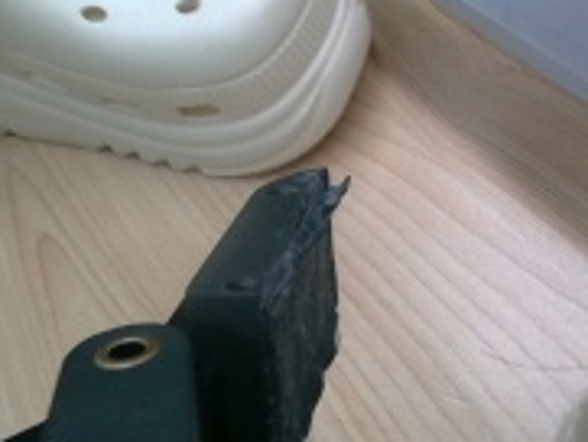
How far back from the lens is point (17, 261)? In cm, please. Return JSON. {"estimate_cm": 29.5}
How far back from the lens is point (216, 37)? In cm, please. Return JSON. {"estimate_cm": 23.7}
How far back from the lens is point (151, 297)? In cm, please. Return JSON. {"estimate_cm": 26.1}
